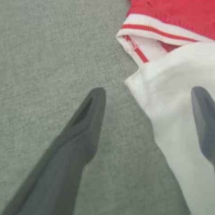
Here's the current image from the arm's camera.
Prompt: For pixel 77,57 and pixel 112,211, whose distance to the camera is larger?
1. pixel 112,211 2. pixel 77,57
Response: 2. pixel 77,57

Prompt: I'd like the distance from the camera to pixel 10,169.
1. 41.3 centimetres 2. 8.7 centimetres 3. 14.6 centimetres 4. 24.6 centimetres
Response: 3. 14.6 centimetres

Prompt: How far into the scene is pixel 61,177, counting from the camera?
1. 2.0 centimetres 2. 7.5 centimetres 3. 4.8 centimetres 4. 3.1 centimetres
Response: 2. 7.5 centimetres

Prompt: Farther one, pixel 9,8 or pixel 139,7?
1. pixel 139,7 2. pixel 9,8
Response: 2. pixel 9,8

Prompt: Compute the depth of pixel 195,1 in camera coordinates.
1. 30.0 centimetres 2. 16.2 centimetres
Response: 2. 16.2 centimetres

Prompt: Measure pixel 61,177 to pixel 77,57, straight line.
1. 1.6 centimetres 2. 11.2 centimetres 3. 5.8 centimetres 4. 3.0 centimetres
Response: 2. 11.2 centimetres

